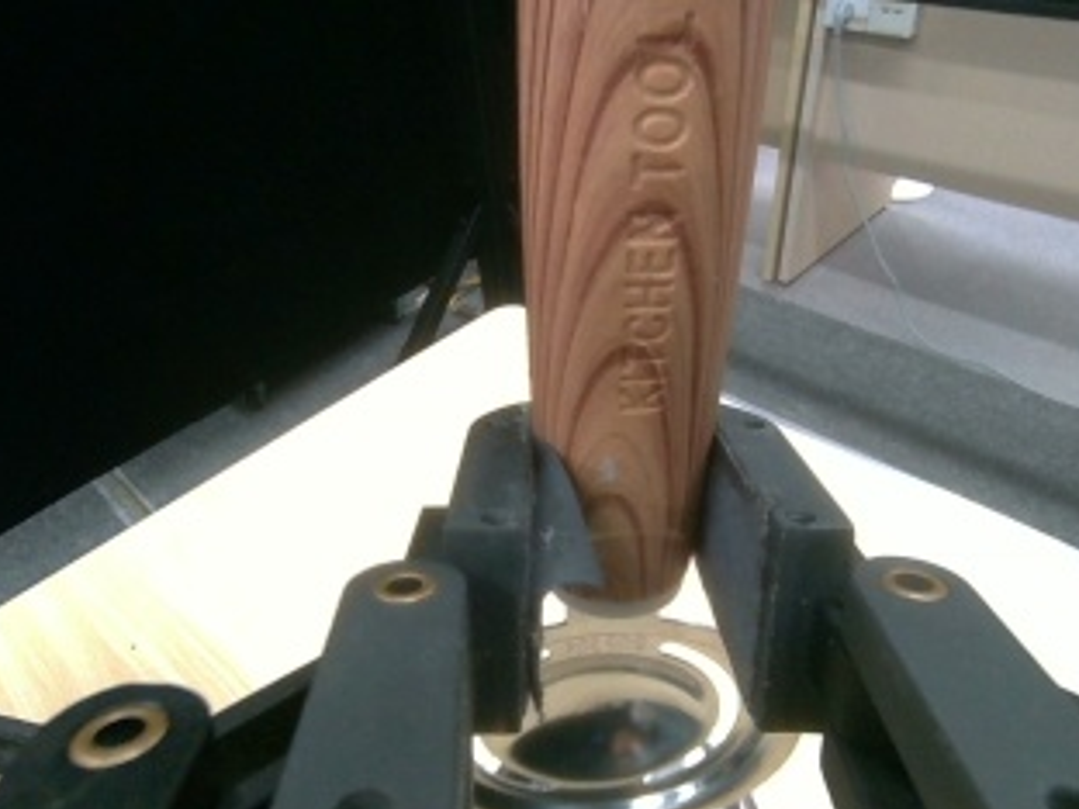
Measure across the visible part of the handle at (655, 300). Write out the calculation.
Real span ≈ 2.3 cm
Edge pixels: (527, 300), (731, 300)
Span in the image = 731 − 527 = 204 px
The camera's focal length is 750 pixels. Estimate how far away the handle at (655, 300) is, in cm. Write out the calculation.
Depth = focal length × real span ÷ span in the image = 750 × 2.3 ÷ 204 = 8.5 cm
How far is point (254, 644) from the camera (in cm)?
42.9
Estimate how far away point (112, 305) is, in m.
1.131
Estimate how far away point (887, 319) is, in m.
1.763
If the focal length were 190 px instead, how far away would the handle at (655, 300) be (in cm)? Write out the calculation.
Depth = focal length × real span ÷ span in the image = 190 × 2.3 ÷ 204 = 2.1 cm
